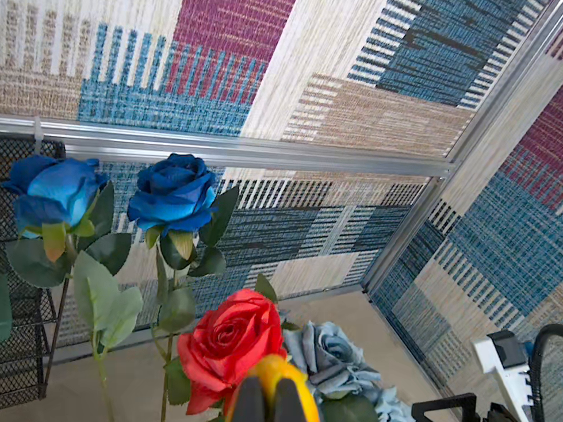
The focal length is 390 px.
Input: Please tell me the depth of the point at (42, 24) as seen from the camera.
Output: 0.341 m
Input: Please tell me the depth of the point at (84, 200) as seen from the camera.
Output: 0.268 m
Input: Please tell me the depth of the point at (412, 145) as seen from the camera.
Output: 0.787 m
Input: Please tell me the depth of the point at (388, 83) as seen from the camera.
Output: 0.626 m
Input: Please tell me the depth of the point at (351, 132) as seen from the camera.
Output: 0.668 m
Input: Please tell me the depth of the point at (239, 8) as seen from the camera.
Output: 0.422 m
